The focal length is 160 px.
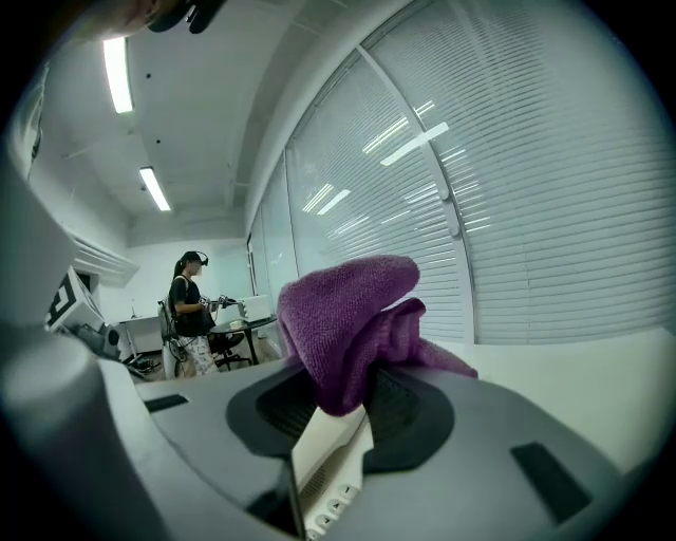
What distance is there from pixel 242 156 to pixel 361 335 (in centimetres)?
361.8

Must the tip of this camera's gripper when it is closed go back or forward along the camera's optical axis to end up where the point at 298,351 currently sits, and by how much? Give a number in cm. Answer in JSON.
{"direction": "back", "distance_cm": 2.8}

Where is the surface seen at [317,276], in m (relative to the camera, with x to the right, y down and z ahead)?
(-0.012, 0.002, 0.089)

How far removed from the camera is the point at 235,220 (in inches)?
146.70

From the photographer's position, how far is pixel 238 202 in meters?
3.658

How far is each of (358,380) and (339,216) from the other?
79.2cm

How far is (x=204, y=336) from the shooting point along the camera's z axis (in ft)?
4.024

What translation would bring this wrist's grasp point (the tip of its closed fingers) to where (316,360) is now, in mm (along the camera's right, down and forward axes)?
(-4, -10, -34)

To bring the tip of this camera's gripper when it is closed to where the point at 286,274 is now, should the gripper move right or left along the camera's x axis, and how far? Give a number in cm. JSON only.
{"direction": "left", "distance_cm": 49.9}

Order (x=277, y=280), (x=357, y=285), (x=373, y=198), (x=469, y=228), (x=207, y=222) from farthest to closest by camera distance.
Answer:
(x=207, y=222)
(x=277, y=280)
(x=373, y=198)
(x=469, y=228)
(x=357, y=285)

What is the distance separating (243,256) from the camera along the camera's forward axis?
148.21 inches

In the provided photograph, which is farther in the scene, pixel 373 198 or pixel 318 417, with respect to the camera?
pixel 373 198

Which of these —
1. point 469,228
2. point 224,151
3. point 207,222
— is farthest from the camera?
point 207,222

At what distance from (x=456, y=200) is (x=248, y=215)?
3770 millimetres

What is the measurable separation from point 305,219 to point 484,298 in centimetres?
107.7

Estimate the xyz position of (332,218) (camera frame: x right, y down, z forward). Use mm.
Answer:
(-40, -302, 843)

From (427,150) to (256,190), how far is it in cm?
283.3

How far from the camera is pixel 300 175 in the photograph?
1.118 m

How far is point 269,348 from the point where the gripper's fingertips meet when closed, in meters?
3.114

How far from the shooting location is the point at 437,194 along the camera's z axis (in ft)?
1.339

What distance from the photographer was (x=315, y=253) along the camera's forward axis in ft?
3.362

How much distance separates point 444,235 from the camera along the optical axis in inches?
16.29

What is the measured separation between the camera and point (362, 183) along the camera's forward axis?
0.641 metres

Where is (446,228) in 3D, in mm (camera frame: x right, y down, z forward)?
(312, -131, 407)

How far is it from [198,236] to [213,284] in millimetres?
1298

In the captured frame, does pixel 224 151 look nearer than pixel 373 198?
No

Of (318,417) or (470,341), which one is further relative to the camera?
(470,341)
